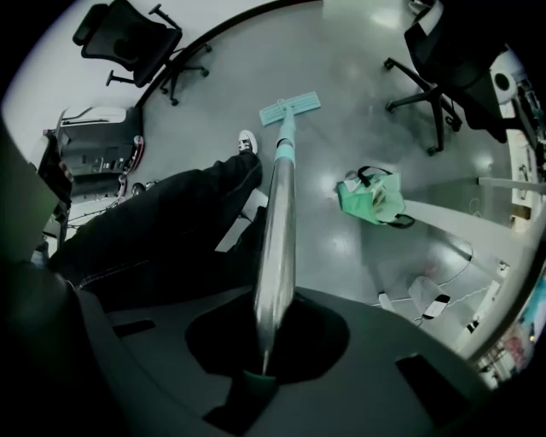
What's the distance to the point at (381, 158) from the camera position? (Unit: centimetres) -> 56.4cm.
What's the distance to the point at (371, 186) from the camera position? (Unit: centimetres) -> 41.8cm.
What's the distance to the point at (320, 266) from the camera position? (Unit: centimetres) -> 81.8cm.
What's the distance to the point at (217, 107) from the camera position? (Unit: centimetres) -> 72.5cm.
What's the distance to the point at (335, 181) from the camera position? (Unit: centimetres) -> 67.2cm.
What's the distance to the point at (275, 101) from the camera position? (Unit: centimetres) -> 62.9cm.
